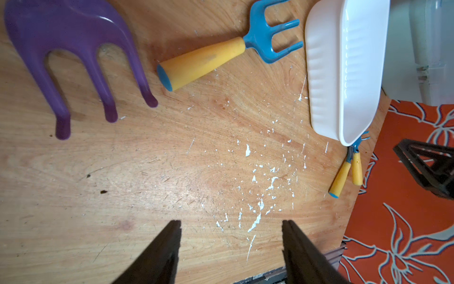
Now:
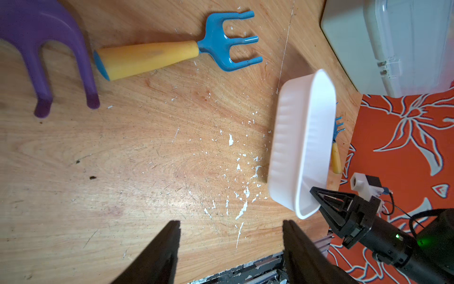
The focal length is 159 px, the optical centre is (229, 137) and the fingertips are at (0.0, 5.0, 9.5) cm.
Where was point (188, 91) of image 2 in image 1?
[205, 99]
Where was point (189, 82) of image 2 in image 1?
[208, 89]
